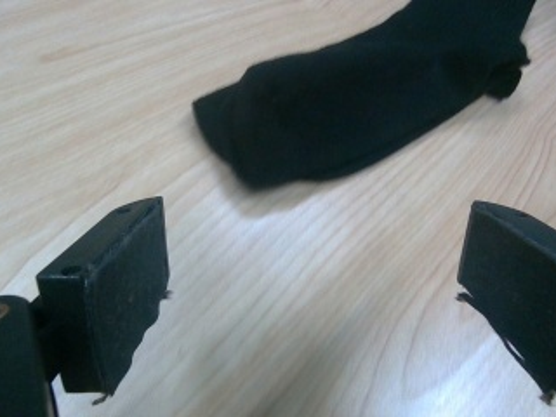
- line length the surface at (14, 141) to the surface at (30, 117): 0.015 m.
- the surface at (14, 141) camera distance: 0.163 m.
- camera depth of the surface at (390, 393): 0.125 m.
